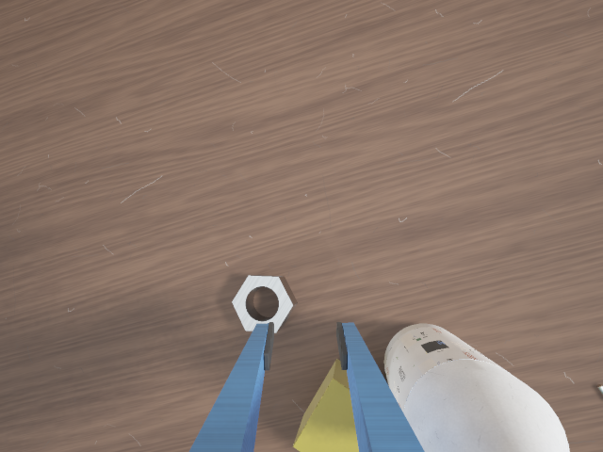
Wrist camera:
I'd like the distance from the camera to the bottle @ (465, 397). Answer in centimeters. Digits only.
12.6
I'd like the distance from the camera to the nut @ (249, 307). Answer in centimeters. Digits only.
25.6
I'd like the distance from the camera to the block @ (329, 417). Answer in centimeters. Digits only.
20.6
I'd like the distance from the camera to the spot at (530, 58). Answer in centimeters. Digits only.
25.9
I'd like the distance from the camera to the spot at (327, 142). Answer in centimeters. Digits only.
27.5
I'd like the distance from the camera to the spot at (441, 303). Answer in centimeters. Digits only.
24.8
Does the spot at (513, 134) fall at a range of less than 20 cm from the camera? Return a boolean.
False
